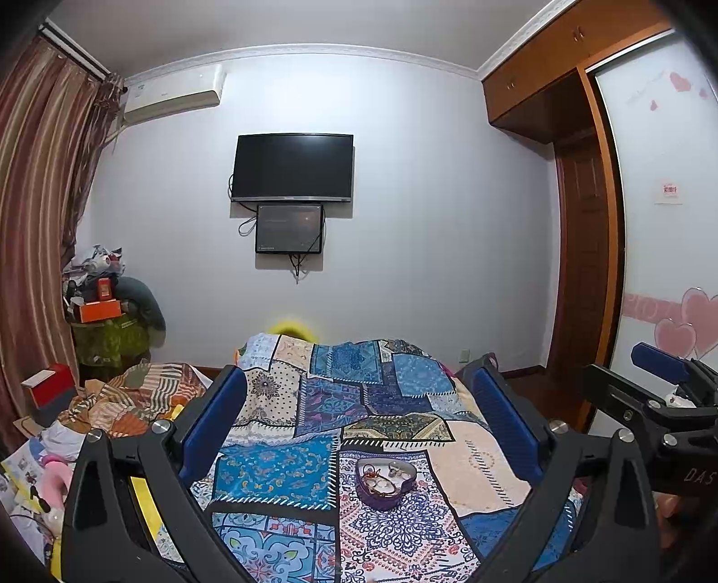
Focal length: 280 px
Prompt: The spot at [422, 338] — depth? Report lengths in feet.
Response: Roughly 6.0 ft.

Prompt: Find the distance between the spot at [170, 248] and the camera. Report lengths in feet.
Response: Roughly 5.0 ft.

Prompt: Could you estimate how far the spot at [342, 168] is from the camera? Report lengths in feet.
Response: It's about 5.1 ft away.

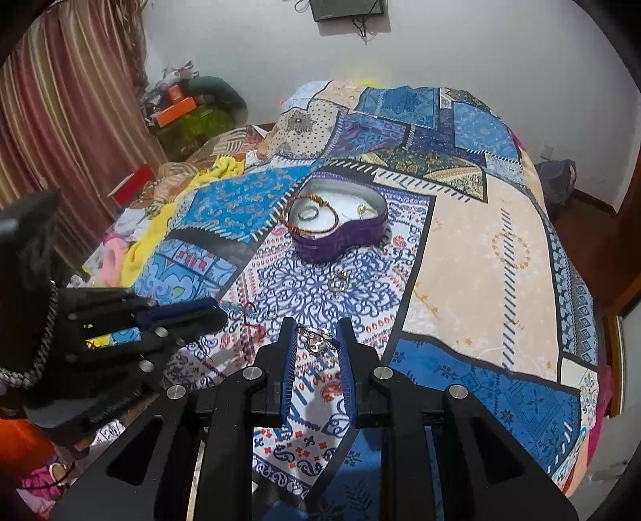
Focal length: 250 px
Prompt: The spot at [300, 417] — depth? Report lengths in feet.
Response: Roughly 0.5 ft.

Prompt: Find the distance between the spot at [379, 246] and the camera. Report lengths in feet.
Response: Roughly 0.8 ft.

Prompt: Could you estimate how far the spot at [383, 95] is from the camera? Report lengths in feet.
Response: It's about 2.1 ft away.

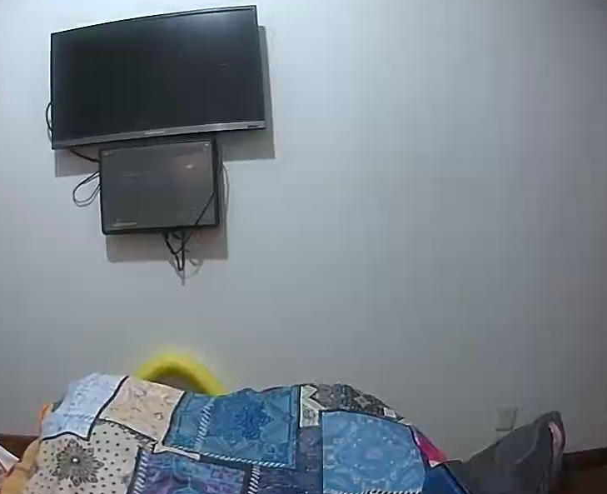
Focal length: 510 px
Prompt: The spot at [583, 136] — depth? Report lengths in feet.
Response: Roughly 5.7 ft.

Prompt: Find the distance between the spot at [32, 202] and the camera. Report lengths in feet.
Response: Roughly 5.4 ft.

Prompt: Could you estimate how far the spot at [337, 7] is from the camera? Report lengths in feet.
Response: It's about 5.6 ft away.

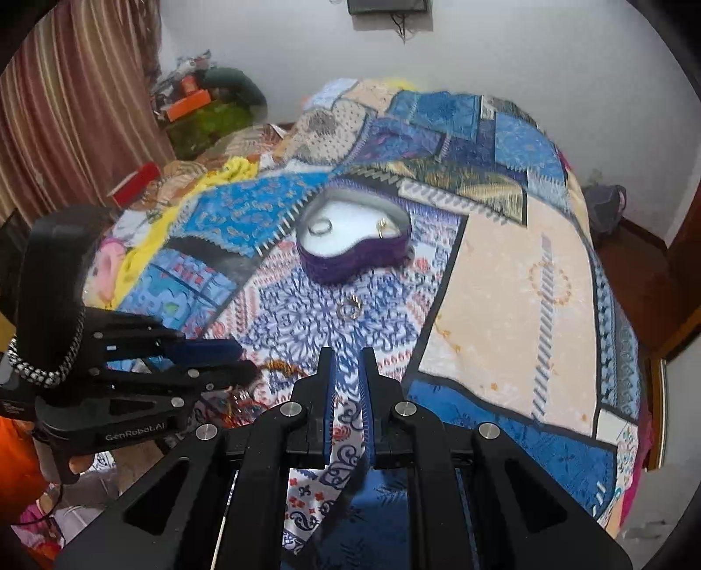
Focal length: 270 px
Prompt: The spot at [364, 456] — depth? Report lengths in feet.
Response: Roughly 0.4 ft.

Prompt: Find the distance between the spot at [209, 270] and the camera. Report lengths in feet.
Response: Roughly 0.8 ft.

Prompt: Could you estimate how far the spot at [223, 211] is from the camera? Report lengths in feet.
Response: It's about 1.1 ft away.

